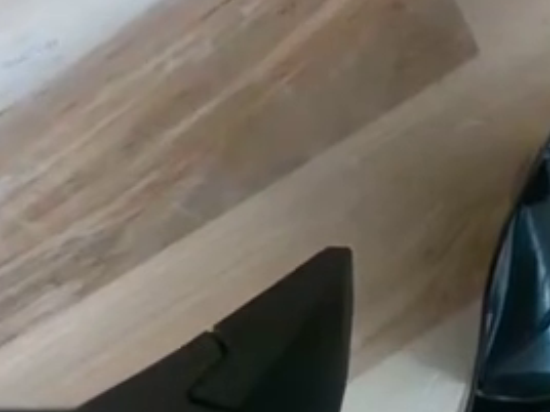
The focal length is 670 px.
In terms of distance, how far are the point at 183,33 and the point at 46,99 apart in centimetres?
2.4

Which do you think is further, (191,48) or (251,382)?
(191,48)

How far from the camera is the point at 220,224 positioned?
12.4 cm

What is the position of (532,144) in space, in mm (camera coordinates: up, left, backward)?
(11, -48, -118)

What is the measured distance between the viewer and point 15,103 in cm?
11.5

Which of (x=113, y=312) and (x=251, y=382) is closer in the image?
(x=251, y=382)

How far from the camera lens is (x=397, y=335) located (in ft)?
0.434

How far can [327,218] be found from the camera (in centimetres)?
12.3

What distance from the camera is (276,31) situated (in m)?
0.111

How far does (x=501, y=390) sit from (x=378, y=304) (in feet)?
0.099

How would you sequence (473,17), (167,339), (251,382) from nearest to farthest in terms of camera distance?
(251,382)
(473,17)
(167,339)

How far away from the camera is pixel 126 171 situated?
0.120 m

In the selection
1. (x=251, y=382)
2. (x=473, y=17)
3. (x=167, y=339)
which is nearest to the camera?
(x=251, y=382)

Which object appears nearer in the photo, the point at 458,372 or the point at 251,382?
the point at 251,382

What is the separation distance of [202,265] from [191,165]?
0.019 m

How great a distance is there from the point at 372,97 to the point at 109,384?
7.3 centimetres

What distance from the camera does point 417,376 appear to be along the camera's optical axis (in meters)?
0.136

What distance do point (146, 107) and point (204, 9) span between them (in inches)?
0.75

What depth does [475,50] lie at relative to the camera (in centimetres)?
11.2

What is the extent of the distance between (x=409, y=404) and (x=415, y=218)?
4.2 cm

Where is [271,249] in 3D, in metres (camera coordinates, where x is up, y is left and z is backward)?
(-0.008, 0.000, -0.126)

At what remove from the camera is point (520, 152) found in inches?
4.68

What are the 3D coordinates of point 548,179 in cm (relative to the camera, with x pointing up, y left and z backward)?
(0.4, -4.4, -10.2)
